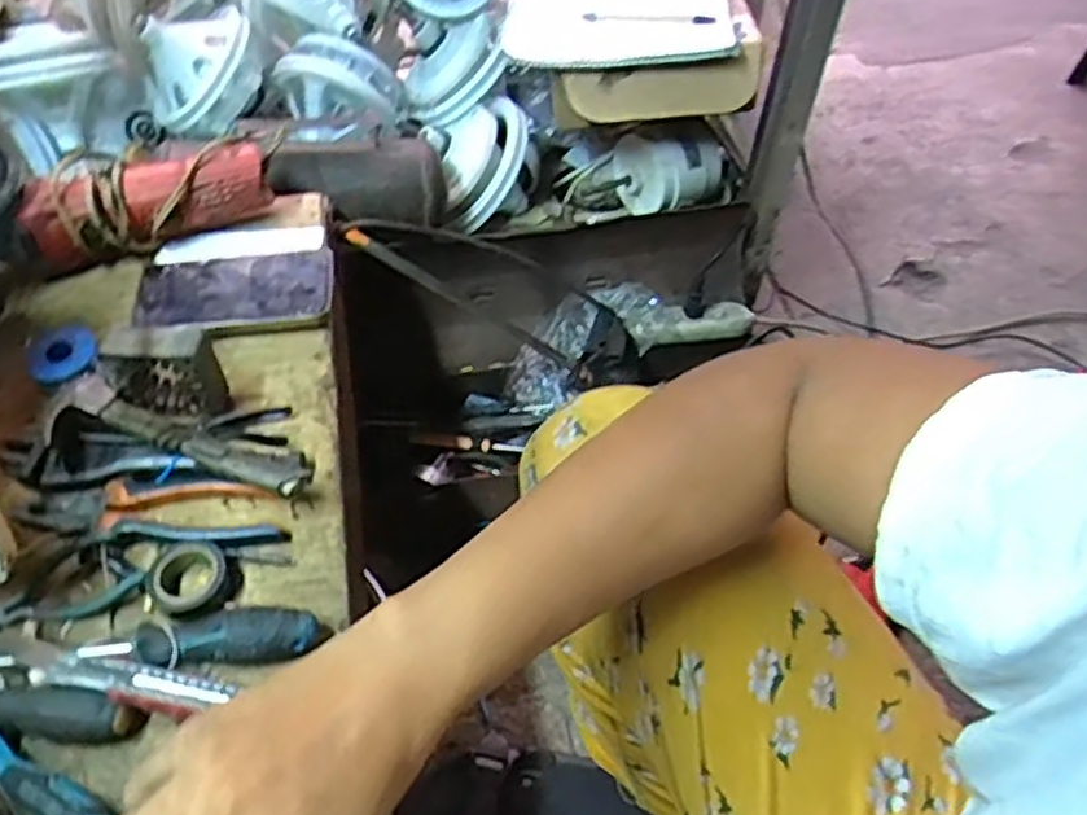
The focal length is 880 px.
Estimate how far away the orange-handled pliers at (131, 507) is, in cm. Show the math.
Edges: (10, 498), (275, 498)
True size across the view ≈ 18.5 cm
Apparent size = 275 - 10 = 265 px
Depth = focal length × true size / apparent size = 880 × 18.5 / 265 = 61.4 cm
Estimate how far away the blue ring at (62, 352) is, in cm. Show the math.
Edges: (28, 370), (97, 338)
True size across the view ≈ 5.9 cm
Apparent size = √((97 - 28)² + (370 - 338)²) = 76 px
Depth = focal length × true size / apparent size = 880 × 5.9 / 76 = 68.3 cm
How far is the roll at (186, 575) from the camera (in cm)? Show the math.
Edges: (146, 579), (238, 579)
True size across the view ≈ 6.1 cm
Apparent size = 238 - 146 = 92 px
Depth = focal length × true size / apparent size = 880 × 6.1 / 92 = 58.3 cm
